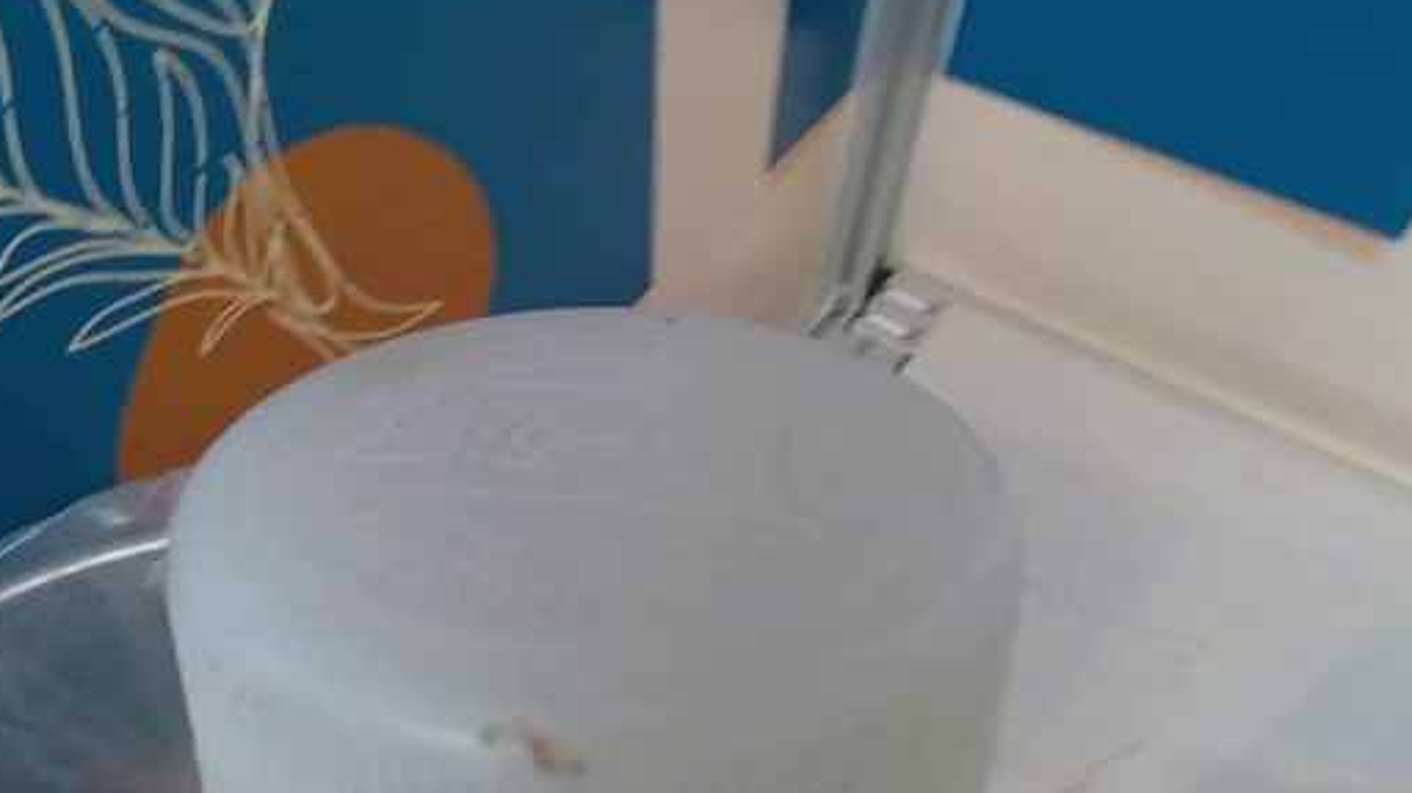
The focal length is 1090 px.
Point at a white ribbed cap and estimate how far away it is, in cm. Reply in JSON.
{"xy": [592, 628], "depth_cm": 5.3}
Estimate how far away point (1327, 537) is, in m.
0.582
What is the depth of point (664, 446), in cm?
6.8
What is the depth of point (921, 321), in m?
0.696
